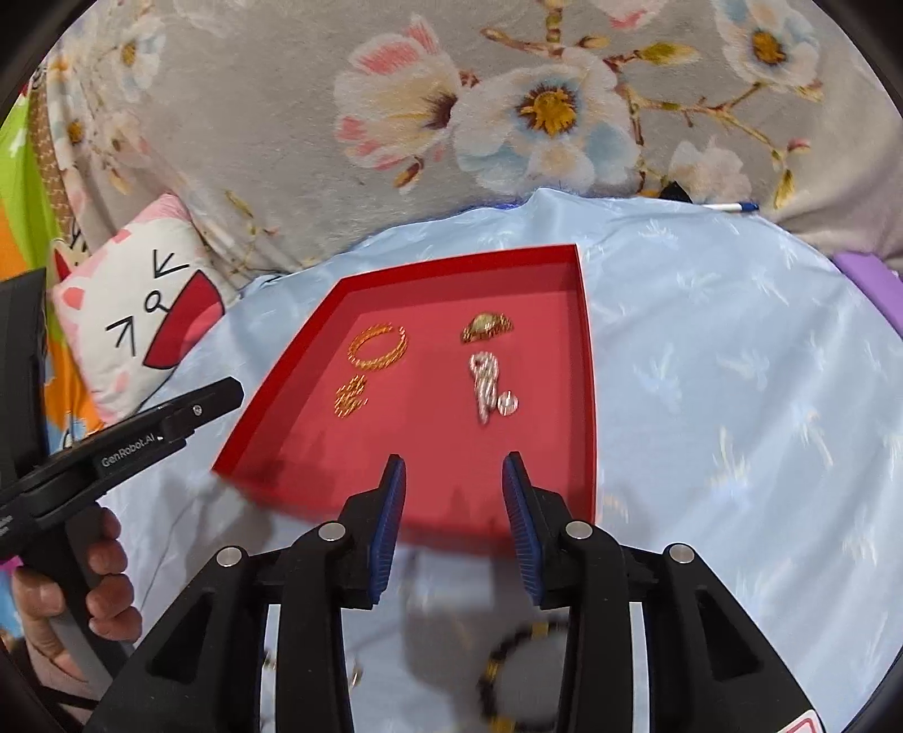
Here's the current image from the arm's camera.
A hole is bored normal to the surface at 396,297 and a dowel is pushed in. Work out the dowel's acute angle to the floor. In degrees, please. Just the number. 6
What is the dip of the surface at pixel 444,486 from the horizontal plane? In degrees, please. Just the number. 1
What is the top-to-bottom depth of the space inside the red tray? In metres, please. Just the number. 0.041
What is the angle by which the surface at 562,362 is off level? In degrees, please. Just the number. 0
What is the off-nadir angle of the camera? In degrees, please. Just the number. 48
